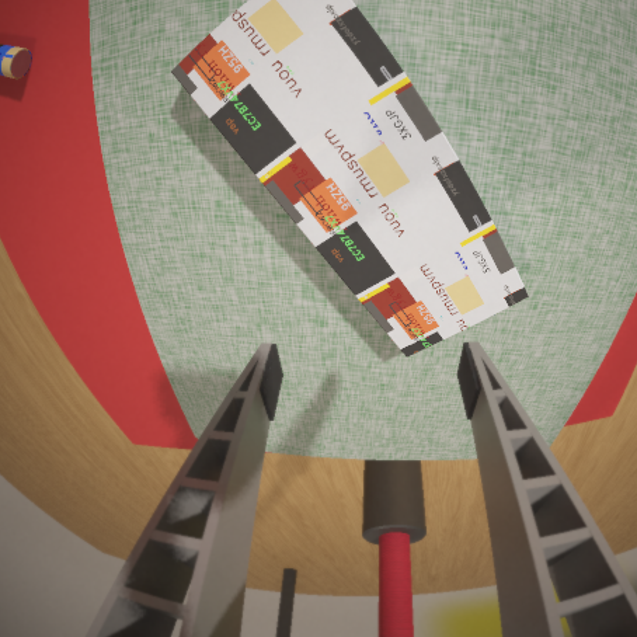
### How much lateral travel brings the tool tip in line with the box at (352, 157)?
0.8 centimeters left

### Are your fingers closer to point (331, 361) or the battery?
point (331, 361)

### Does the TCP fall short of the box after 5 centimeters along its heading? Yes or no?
yes

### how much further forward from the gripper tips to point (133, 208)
10.2 centimeters

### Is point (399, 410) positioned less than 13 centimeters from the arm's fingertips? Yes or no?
no

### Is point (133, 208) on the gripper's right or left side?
left

